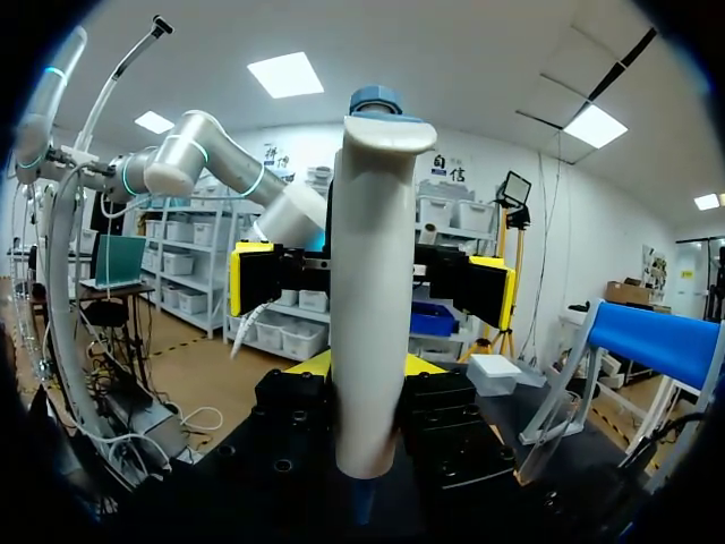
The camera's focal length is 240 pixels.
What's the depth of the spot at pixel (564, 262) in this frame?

~81.8in

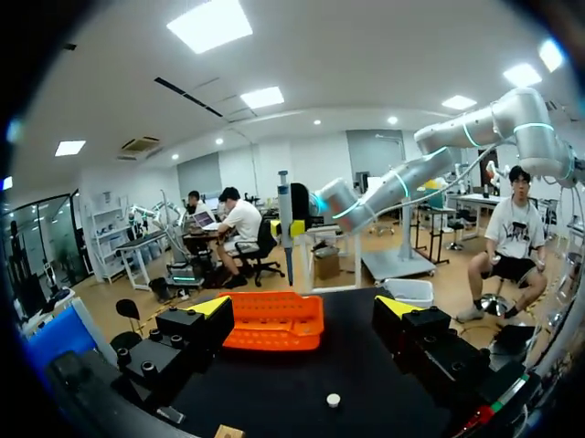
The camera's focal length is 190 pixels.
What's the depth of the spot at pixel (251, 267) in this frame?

~106.6in

